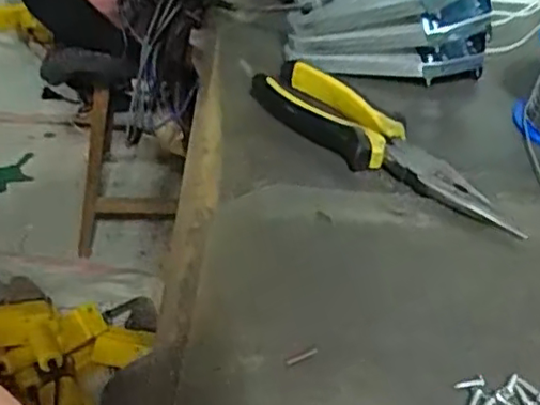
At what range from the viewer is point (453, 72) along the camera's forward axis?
0.483 metres

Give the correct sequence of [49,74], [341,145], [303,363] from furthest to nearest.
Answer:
[49,74] > [341,145] > [303,363]

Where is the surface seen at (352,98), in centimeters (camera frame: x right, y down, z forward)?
(5.1, -6.3, 41.8)

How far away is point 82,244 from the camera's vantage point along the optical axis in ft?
4.264

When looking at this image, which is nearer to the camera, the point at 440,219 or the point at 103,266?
the point at 440,219

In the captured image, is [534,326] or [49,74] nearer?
[534,326]

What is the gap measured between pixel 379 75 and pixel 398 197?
0.120 meters

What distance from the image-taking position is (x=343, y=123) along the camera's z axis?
417 millimetres

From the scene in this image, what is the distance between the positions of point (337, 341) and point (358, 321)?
17 mm

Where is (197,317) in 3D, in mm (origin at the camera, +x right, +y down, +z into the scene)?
(-34, 54, 322)

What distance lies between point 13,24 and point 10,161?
0.433 metres

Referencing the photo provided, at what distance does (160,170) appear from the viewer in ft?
4.684

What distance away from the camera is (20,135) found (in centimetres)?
146.0

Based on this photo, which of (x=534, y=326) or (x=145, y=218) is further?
(x=145, y=218)

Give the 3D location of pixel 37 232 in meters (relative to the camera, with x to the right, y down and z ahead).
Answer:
(-0.454, 0.059, 1.362)

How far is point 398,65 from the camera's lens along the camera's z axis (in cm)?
47.2

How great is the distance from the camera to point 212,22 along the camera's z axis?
0.542 meters

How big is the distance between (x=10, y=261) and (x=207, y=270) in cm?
105.4

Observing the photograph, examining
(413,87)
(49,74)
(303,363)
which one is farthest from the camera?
(49,74)

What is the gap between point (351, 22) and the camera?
18.30 inches

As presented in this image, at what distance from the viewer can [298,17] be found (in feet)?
1.581

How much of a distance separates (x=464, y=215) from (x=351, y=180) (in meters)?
0.069

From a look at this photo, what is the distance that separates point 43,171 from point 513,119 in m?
1.156
